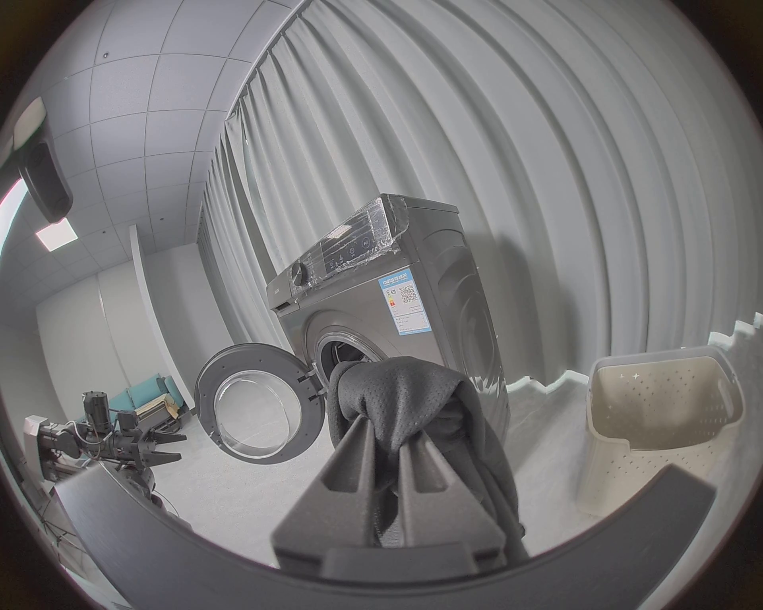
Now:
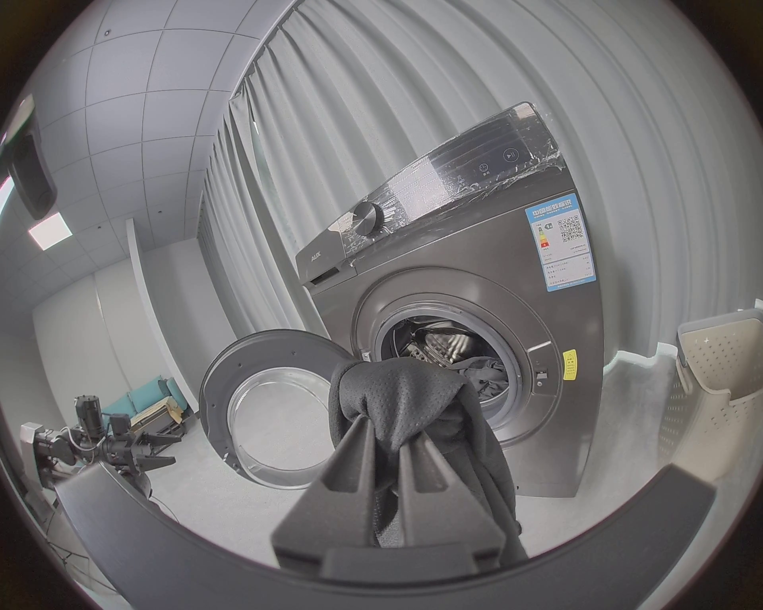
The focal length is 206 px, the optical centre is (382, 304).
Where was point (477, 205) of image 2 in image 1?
[352, 275]
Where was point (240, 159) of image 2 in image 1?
[234, 180]
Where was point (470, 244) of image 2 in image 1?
[353, 299]
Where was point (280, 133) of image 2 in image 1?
[268, 159]
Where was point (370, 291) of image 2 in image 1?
[310, 320]
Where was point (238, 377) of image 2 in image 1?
[222, 376]
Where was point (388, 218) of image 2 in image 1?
[310, 275]
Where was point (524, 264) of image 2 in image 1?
[383, 315]
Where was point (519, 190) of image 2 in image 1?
[373, 266]
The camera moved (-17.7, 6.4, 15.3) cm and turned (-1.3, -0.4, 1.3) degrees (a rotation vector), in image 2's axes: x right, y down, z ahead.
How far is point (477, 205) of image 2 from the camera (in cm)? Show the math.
Match in image 1: (352, 275)
Lens distortion: too large to triangulate
Depth ≈ 23.6 cm
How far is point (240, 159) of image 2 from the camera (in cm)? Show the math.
Match in image 1: (234, 180)
Lens distortion: too large to triangulate
Depth ≈ 120.6 cm
